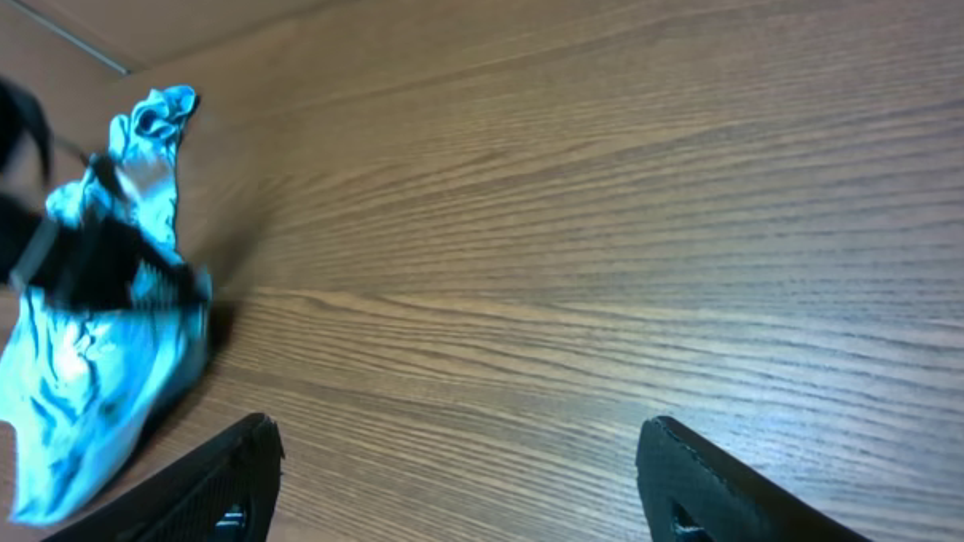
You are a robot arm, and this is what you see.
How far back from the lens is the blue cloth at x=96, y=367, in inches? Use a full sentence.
The blue cloth appears at a camera distance of 15.5 in.

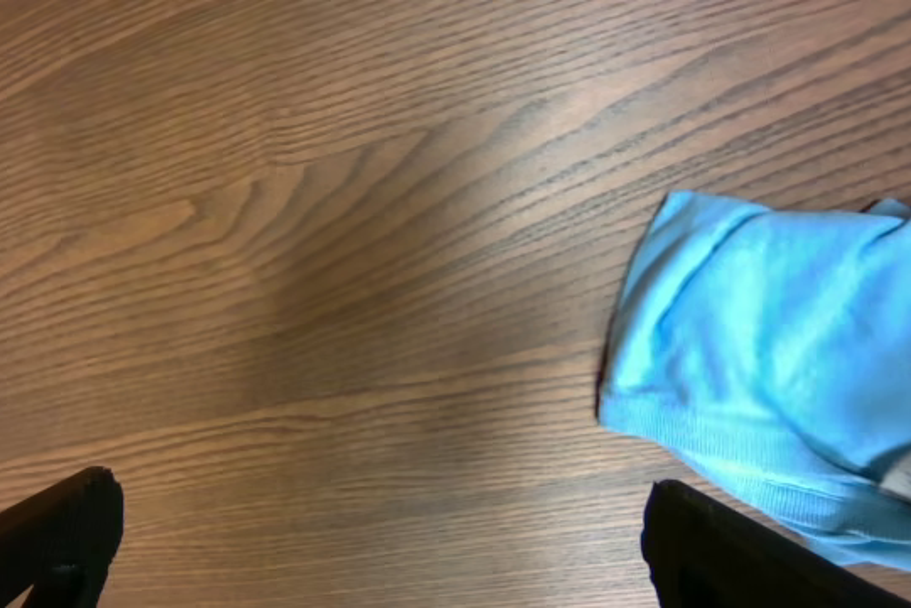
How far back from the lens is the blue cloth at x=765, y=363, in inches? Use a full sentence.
The blue cloth appears at a camera distance of 10.2 in.

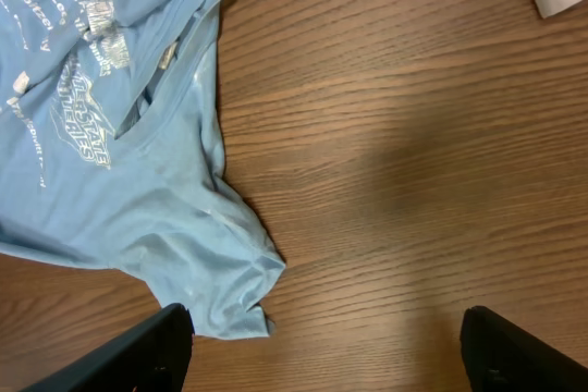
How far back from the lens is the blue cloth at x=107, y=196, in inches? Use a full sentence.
The blue cloth appears at a camera distance of 14.9 in.

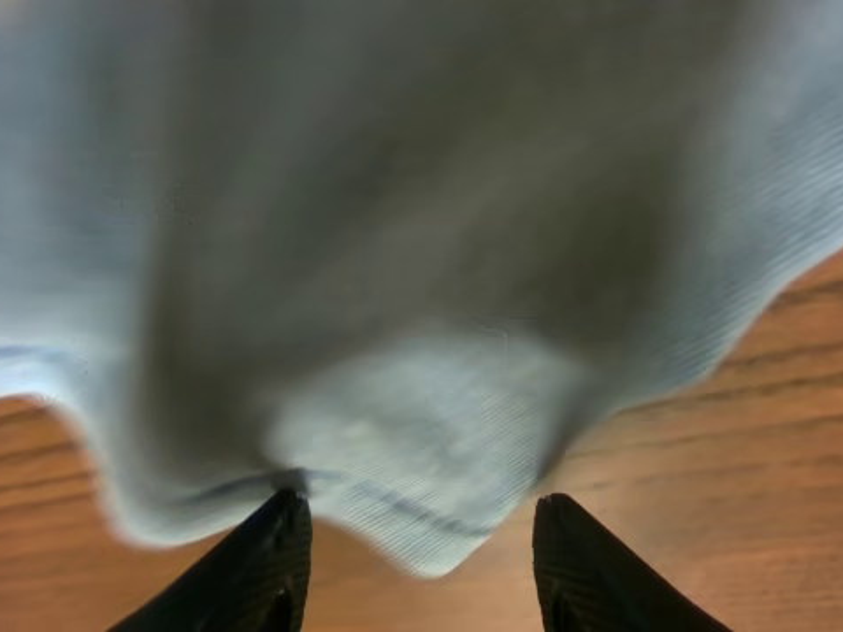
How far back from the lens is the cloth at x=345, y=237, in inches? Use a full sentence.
The cloth appears at a camera distance of 2.9 in.

